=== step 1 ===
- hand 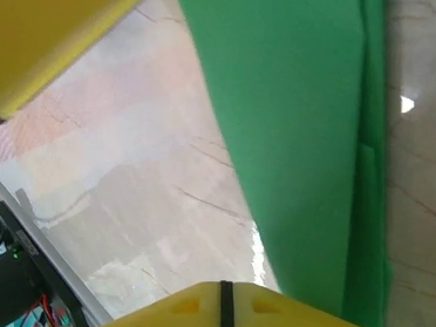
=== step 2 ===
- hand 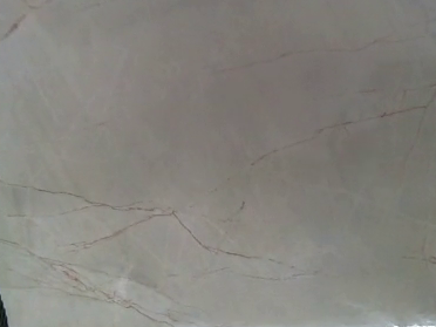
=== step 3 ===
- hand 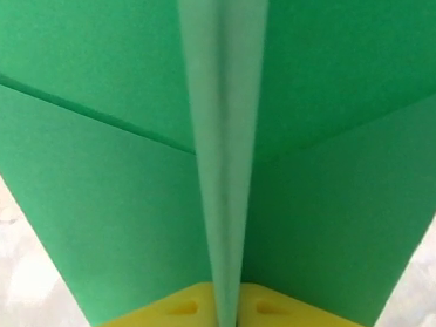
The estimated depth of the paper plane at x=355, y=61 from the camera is 74 mm.
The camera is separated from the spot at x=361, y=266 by 92 mm.
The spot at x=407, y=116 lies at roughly 77 mm from the camera.
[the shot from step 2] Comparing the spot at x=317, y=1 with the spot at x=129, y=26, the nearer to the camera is the spot at x=317, y=1.
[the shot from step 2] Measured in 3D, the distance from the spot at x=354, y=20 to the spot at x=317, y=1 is 12 mm.
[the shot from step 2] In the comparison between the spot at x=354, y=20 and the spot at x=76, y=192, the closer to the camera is the spot at x=354, y=20.
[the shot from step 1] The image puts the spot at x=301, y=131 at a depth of 78 mm.
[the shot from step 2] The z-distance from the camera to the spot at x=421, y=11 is 115 mm.
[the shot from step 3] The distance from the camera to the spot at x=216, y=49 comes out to 74 mm.
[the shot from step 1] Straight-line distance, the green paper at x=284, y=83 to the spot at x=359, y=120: 14 mm.
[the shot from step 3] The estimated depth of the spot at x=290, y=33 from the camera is 73 mm.
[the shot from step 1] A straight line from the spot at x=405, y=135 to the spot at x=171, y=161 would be 76 mm long.
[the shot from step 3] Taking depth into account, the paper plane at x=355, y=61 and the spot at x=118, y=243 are 56 mm apart.
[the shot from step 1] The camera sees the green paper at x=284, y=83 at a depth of 76 mm.
